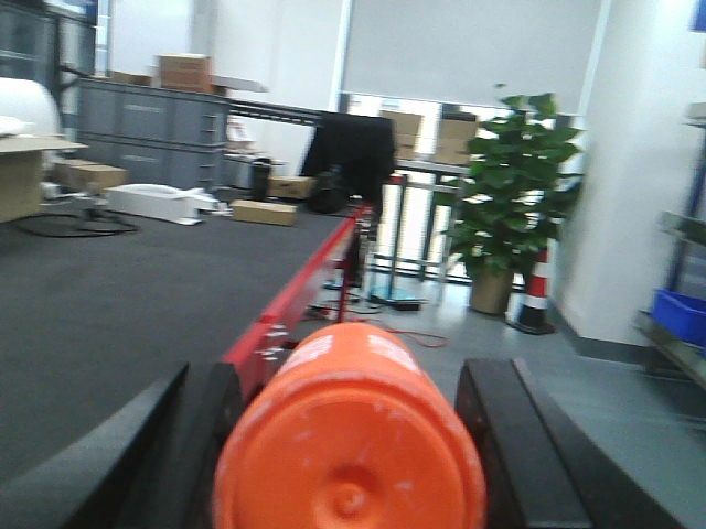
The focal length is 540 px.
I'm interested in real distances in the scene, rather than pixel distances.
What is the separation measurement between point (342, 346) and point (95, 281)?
929 millimetres

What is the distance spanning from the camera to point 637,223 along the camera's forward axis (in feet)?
12.152

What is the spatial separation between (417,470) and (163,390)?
0.155 ft

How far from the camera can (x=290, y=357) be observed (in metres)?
0.117

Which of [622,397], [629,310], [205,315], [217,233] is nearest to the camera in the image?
[205,315]

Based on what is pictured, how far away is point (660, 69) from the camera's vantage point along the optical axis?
11.698ft

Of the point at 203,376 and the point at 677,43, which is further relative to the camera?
the point at 677,43

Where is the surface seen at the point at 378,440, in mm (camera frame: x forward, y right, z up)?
(87, 6, -32)

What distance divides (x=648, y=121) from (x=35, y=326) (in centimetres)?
384.5

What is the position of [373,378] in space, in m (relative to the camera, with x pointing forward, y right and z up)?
(0.090, 0.005, -0.022)

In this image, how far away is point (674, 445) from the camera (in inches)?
114.89

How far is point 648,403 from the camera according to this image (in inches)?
130.67

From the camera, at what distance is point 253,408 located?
9.2cm

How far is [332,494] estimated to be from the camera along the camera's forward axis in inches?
3.41

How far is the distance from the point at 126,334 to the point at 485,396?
2.737 ft

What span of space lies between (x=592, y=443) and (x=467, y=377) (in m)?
0.025

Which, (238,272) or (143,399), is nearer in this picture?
(143,399)

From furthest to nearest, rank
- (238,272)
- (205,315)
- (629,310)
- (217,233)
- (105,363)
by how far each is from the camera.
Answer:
(629,310) > (217,233) > (238,272) > (205,315) > (105,363)

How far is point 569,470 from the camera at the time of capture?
0.261 feet

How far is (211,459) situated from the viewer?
9.0 centimetres

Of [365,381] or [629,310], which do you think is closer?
[365,381]

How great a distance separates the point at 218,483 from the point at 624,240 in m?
4.116

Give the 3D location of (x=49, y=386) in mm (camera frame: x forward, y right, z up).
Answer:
(684, -362, -179)
